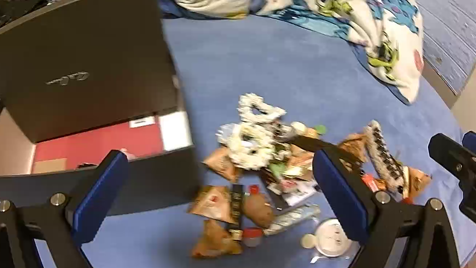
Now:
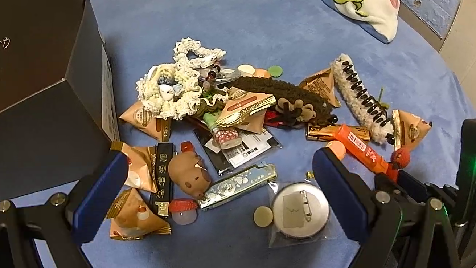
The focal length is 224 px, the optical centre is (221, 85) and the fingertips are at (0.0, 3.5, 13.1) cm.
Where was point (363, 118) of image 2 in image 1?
[382, 172]
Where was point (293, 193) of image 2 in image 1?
[329, 225]
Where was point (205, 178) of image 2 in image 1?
[272, 213]
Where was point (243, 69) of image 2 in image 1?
[297, 126]
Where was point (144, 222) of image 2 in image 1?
[227, 245]
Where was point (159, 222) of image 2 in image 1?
[233, 245]
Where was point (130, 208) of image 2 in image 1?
[218, 235]
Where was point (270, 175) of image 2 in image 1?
[314, 212]
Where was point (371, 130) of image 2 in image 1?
[387, 182]
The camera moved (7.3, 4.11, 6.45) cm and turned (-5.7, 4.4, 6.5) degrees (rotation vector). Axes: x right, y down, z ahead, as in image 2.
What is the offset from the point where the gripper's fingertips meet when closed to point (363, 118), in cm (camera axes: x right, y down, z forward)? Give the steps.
Same point in image 1: (382, 172)
Lens distortion: too large to triangulate
Estimated depth ≈ 22.6 cm
Right of the camera ≈ 17.1 cm
Down from the camera ≈ 4.0 cm
From the fingertips = (right, down, depth) − fingertips = (17.1, 4.0, 22.6) − (0.0, 3.5, 13.1) = (17.1, 0.5, 9.5) cm
Would the fingertips close on that exact spot? no
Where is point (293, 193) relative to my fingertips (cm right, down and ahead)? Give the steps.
Same point in image 1: (329, 225)
Lens distortion: too large to triangulate
Estimated depth ≈ 18.3 cm
Right of the camera ≈ 6.8 cm
Down from the camera ≈ 10.1 cm
From the fingertips = (right, down, depth) − fingertips = (6.8, 10.1, 18.3) − (0.0, 3.5, 13.1) = (6.8, 6.6, 5.2) cm
Would the fingertips close on that exact spot? no
